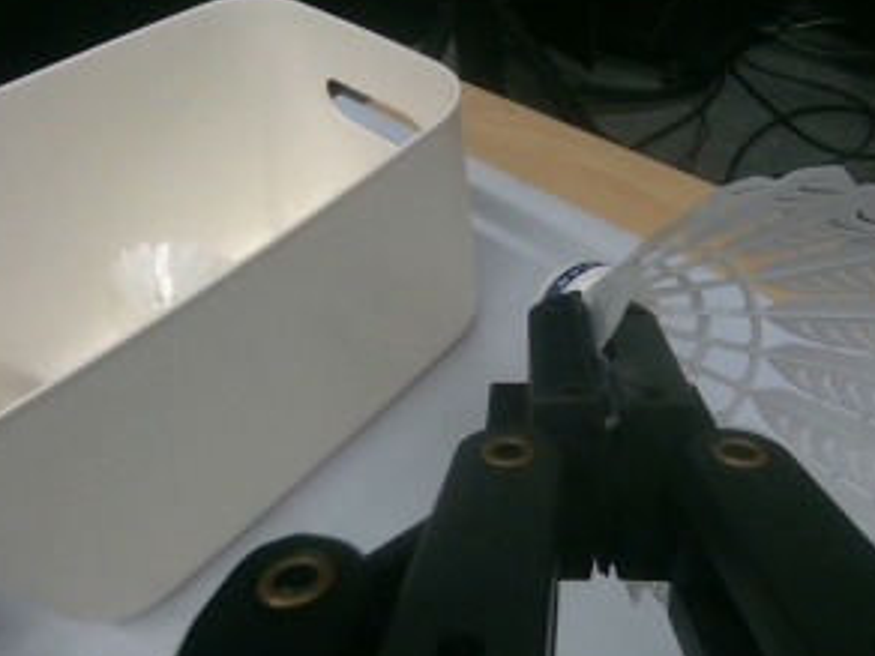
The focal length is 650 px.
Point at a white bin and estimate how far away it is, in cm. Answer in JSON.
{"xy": [100, 435], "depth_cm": 20.6}
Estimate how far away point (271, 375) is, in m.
0.253
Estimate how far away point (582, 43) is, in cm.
151.6
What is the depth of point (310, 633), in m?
0.051
